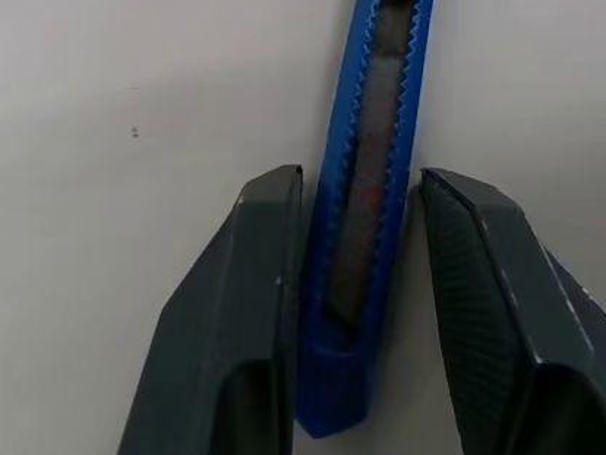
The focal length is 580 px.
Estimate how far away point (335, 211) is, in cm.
9.0
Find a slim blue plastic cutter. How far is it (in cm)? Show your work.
Pixel: (378, 133)
Edge pixels: (326, 133), (411, 147)
Size in the image = √((411 − 326)² + (147 − 133)²) = 86 px
Real size ≈ 1.4 cm
Depth = focal length × real size / size in the image = 580 × 1.4 / 86 = 9.4 cm
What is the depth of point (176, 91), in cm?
10.3
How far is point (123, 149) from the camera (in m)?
0.10
